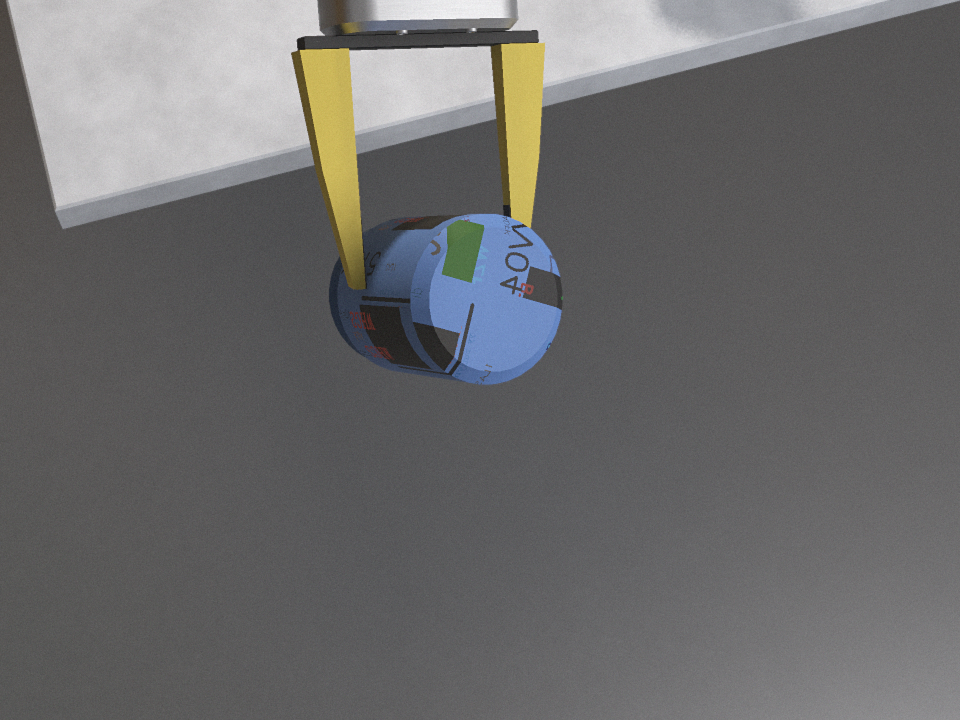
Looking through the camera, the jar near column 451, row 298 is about 2 ft away.
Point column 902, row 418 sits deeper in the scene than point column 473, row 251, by 5 ft.
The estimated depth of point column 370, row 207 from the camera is 7 ft.
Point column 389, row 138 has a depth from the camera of 4 ft.
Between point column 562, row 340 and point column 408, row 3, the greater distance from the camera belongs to point column 562, row 340.
